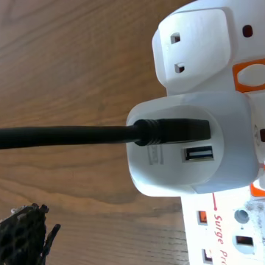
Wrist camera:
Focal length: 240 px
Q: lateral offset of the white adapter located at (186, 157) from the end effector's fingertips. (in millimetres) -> Right: 15 mm
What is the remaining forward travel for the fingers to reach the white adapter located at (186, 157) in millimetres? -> 23 mm
